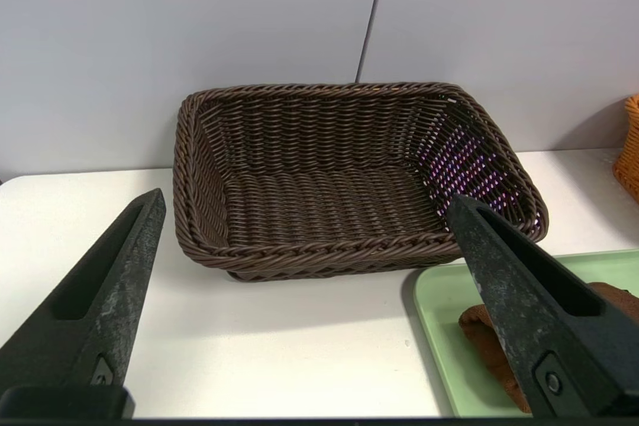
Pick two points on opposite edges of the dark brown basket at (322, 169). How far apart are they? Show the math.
Actual span ≈ 29.6 cm
Edge pixels: (173, 188), (522, 167)
Span in pixels = √((522 − 173)² + (188 − 167)²) = 350 px
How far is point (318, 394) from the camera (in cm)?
30.4
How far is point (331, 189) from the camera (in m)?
0.423
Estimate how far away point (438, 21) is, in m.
0.347
